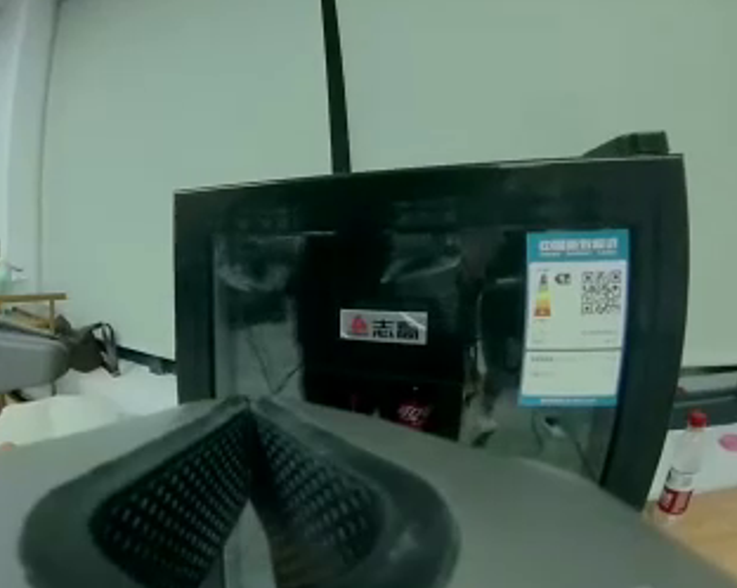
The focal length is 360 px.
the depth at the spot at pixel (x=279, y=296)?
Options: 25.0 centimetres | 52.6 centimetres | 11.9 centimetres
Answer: 25.0 centimetres
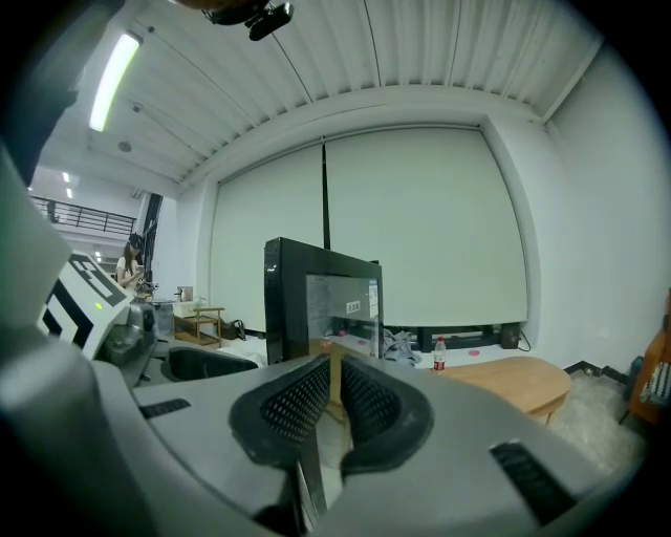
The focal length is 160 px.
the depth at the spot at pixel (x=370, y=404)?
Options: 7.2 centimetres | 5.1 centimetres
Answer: 7.2 centimetres
